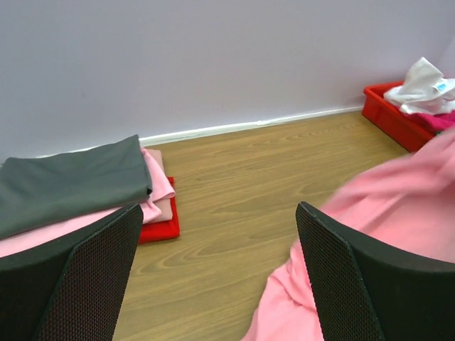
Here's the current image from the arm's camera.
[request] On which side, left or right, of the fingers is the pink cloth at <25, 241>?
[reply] left
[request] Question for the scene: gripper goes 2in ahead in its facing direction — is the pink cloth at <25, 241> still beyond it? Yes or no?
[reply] yes
